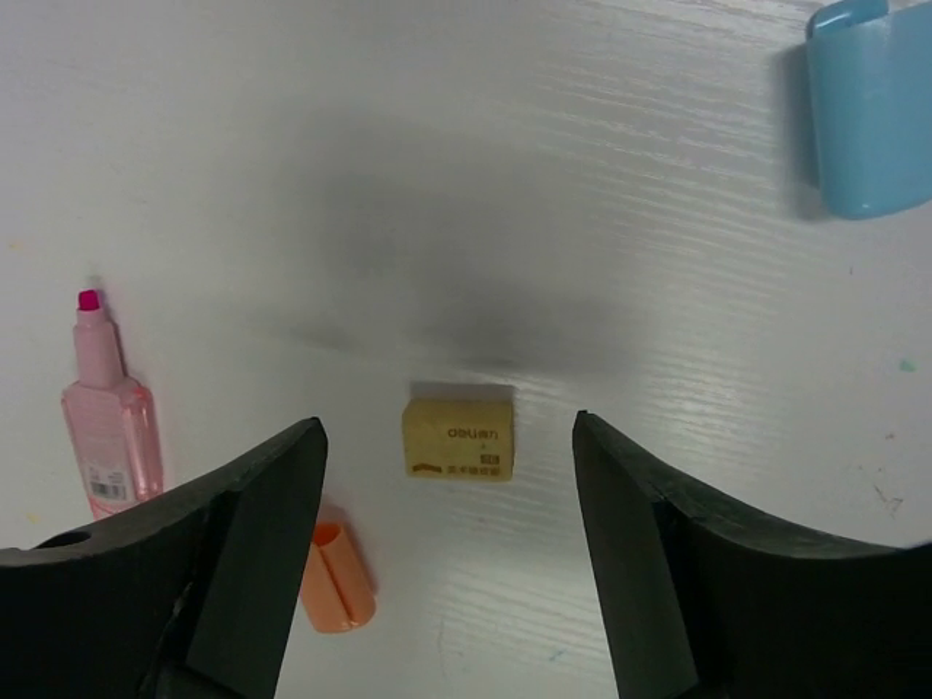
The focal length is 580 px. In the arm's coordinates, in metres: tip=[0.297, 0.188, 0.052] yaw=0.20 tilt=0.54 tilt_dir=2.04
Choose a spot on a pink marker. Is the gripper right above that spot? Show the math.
Pink marker: at (108, 408)
Going straight down, the gripper lands at: (466, 384)
Gap right in the picture ≈ -0.115 m
Gap up in the picture ≈ -0.010 m
Picture right, in the arm's axes = (cos(yaw), sin(yaw)) = (cos(0.20), sin(0.20)) = (0.980, 0.199)
Picture up, in the arm's axes = (-sin(yaw), cos(yaw)) = (-0.199, 0.980)
Move = gap right · picture right + gap up · picture up = -0.115 · (0.980, 0.199) + (-0.010) · (-0.199, 0.980) = (-0.111, -0.033) m
Goal = tip + move = (0.297, 0.188) + (-0.111, -0.033) = (0.186, 0.155) m
Length of the move = √((-0.111)² + (-0.033)²) = 0.116 m
Lined up (within 0.02 m)? 0.116 ≥ 0.02, so no
